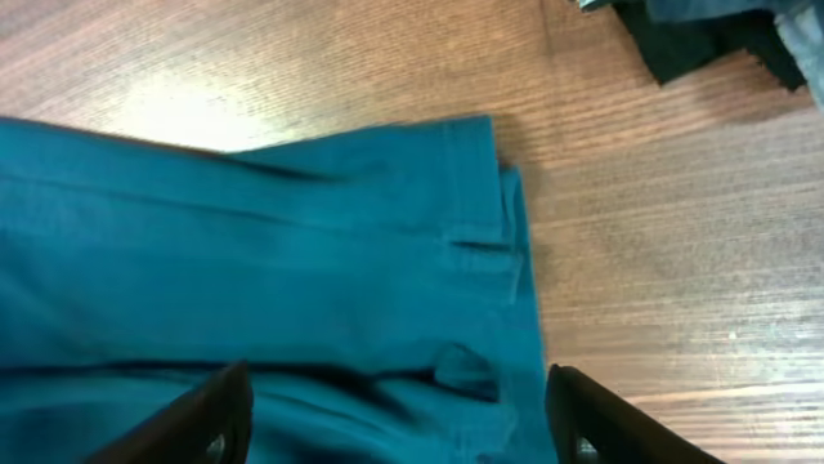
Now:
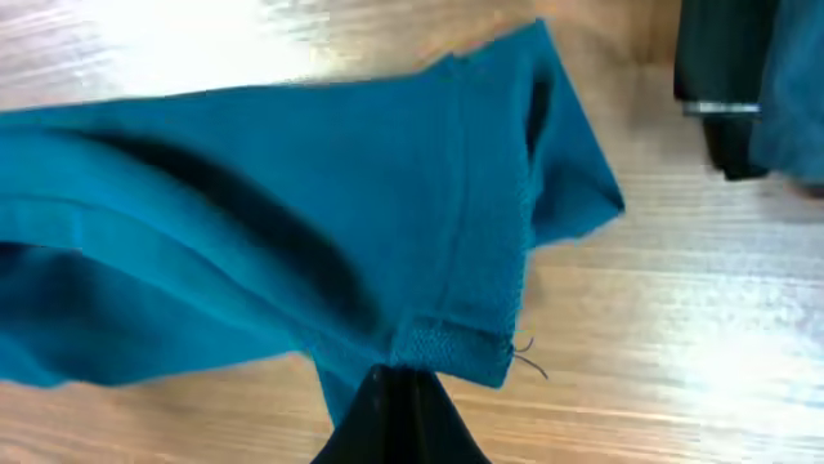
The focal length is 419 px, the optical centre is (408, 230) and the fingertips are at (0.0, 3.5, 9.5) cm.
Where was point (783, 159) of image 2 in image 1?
[680, 5]
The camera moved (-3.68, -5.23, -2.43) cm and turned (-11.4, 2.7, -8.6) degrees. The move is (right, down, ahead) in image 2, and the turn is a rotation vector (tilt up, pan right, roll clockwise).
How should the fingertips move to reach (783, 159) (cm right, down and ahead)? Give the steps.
Same point in image 1: (680, 5)
Lens distortion: small
Corrected for the turn = (680, 5) rotated by (11.4, -2.7, 8.6) degrees = (725, -57)
Shift in y = -57 - 159 = -216 px
Pixels from centre = -57 - 230 = -287 px
Depth = (focal length * move down - pixels from centre * move ahead) / shift = (419 * (-5.23) - (-287) * (-2.43)) / (-216) = (-2191.37 - 697.41) / (-216) = -2888.78 / (-216) = 13.4 cm
Right of the camera: about 12.2 cm
Down from the camera: about -2.3 cm
From the fingertips = (right, down, depth) - fingertips = (12.2, -2.3, 13.4) - (0.0, 3.5, 9.5) = (12.2, -5.8, 3.9) cm
Would the fingertips close on that exact spot? no
